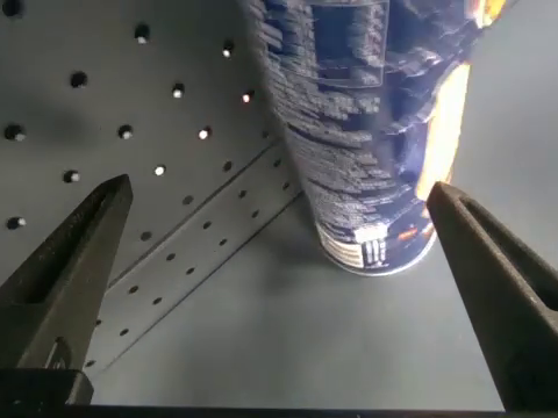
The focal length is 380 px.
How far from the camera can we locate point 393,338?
18.6 centimetres

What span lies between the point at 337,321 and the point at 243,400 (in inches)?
2.42

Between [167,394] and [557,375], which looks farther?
[167,394]

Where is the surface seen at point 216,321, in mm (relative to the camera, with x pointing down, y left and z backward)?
(63, 35, -210)

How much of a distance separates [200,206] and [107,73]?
8.2 centimetres

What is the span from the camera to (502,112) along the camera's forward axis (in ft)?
0.784

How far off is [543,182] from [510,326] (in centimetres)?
15.8

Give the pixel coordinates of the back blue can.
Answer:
[366,128]

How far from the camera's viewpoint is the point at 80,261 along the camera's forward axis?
0.286ft

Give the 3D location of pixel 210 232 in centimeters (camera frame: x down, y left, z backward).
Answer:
(1.3, 3.7, -20.4)

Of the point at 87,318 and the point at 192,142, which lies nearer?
the point at 87,318

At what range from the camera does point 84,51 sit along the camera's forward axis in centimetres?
10.8

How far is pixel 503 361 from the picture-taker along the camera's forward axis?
0.301 feet

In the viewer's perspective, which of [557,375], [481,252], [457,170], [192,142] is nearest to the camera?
[557,375]

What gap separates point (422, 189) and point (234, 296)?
12.0 centimetres

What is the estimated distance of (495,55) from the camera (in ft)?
0.854

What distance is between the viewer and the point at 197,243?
0.655 ft

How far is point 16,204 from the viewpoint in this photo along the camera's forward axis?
0.396 feet
